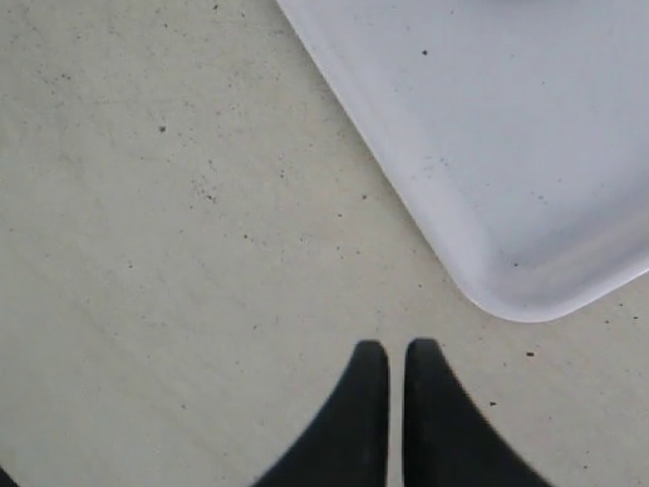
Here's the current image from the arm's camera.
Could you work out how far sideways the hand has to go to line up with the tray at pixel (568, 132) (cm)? 6.5 right
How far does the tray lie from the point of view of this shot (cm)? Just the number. 23.0
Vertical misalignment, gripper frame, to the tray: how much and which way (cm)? 2.2 up
